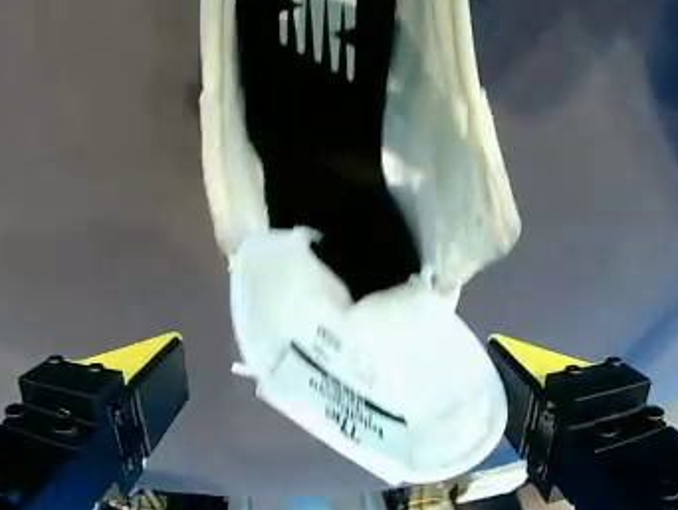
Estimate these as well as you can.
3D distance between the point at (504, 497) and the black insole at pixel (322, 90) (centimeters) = 276.8
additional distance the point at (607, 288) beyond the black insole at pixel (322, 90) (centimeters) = 15.2
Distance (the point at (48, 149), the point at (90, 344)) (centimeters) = 15.7
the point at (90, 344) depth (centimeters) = 27.5
